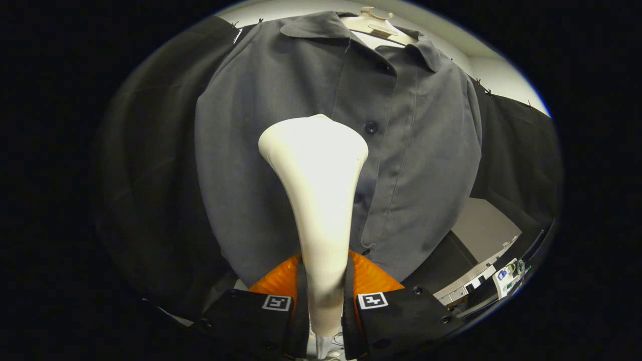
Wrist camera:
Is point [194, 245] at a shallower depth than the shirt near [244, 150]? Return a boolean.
False
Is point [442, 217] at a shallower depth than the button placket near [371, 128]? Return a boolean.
False
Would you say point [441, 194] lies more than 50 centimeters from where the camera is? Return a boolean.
False
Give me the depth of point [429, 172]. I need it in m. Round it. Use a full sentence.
The estimated depth of point [429, 172] from the camera is 0.20 meters.
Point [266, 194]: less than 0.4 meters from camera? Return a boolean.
True
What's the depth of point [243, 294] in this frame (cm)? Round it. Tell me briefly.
Point [243, 294] appears at a camera distance of 6 centimeters.
